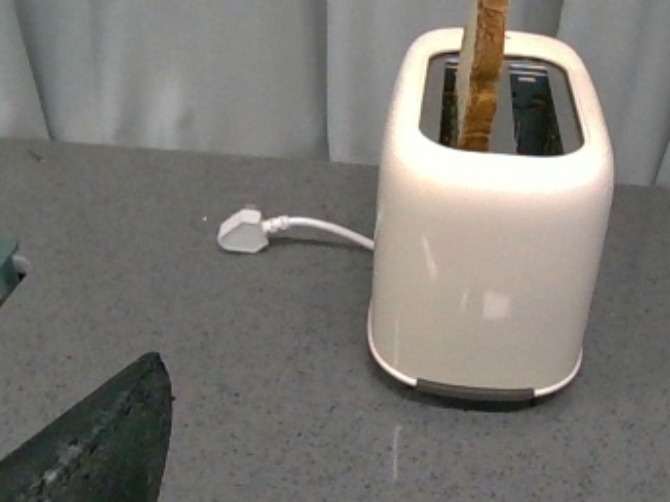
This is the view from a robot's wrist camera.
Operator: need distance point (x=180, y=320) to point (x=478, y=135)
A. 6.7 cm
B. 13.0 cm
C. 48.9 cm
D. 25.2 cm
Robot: D.
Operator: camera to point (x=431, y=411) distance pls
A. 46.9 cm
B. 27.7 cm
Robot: A.
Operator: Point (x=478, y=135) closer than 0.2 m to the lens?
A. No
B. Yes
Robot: A.
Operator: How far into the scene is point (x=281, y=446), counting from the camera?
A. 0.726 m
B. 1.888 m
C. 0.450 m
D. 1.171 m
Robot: C.
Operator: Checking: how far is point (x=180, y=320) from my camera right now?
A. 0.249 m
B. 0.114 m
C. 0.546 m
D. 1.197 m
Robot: C.
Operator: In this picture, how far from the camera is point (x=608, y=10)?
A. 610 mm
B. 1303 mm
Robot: A.
